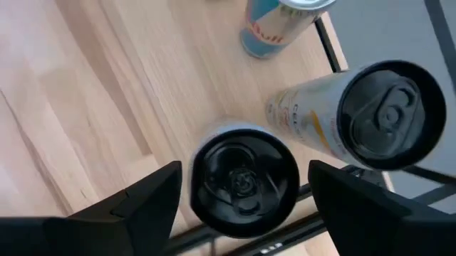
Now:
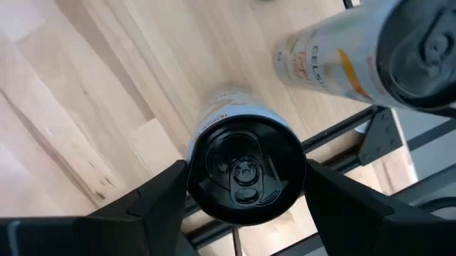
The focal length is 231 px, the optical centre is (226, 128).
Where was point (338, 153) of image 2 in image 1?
hidden
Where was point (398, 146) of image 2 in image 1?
hidden
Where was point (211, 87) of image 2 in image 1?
[206, 131]
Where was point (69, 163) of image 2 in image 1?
[62, 192]
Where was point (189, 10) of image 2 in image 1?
[193, 62]
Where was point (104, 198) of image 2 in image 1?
hidden
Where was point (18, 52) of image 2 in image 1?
[38, 85]
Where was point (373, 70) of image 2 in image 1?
[335, 132]
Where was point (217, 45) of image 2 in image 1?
[215, 93]
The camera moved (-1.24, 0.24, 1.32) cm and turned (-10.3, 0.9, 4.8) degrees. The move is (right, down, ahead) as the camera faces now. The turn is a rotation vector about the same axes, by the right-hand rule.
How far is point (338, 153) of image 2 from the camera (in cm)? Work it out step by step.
Match in image 1: hidden, so can't triangulate
Depth ≈ 31.7 cm
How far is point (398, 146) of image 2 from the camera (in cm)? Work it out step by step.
Match in image 1: hidden, so can't triangulate
Depth ≈ 30.1 cm
